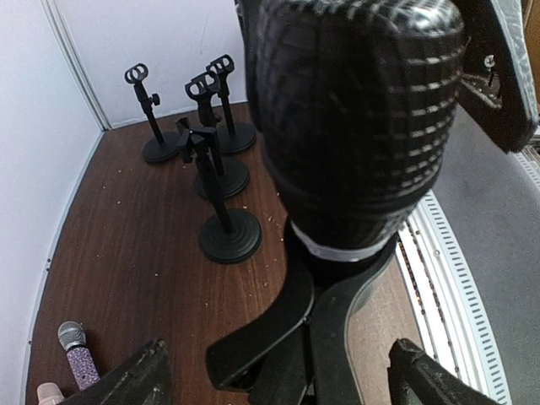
Which way should I slide the picture under the crop box to centre the microphone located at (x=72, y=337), left or right?
right

If this photo were flipped top-to-bottom, on which side would the microphone appear, right or left?
left

